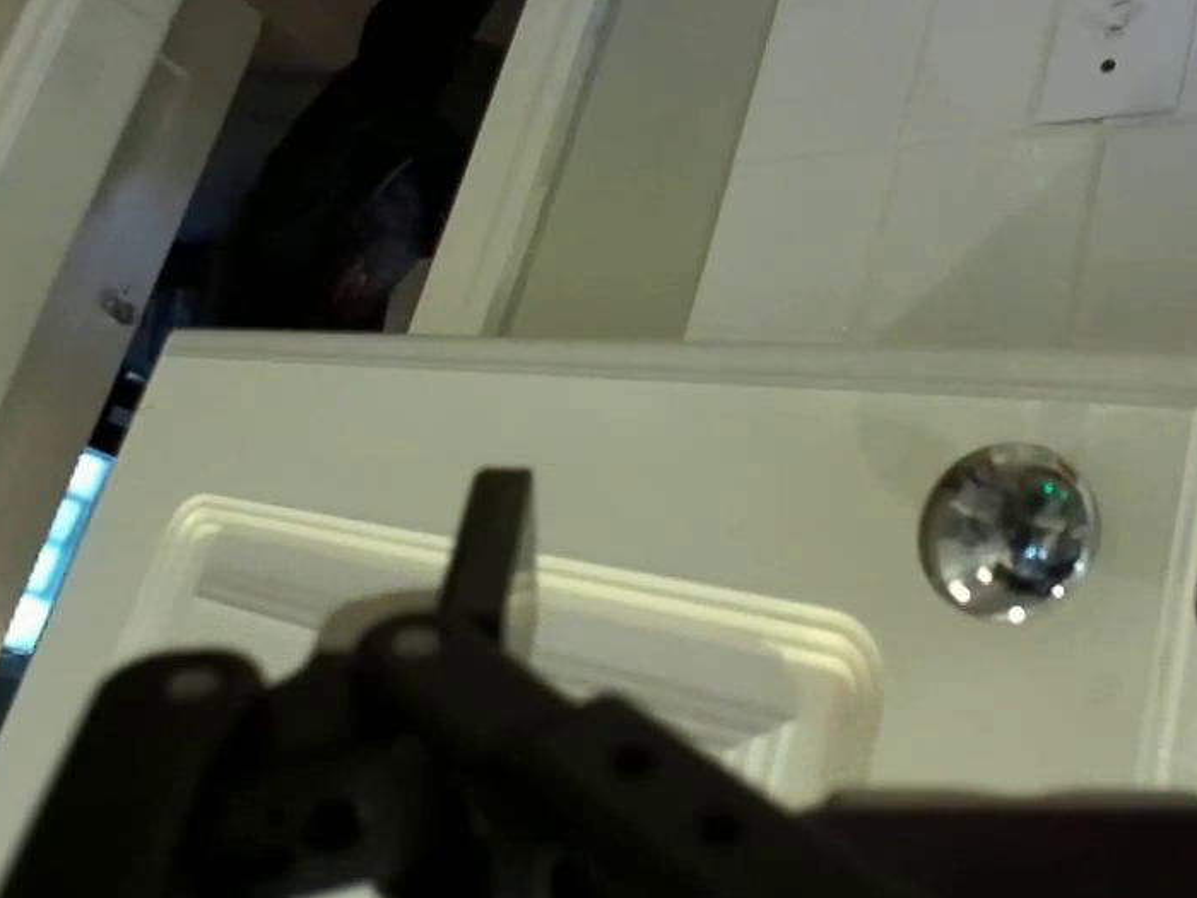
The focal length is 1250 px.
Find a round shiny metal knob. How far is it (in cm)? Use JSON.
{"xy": [1006, 519], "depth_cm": 21.3}
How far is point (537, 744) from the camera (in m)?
0.09
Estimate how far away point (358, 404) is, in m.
0.36
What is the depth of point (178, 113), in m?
3.23
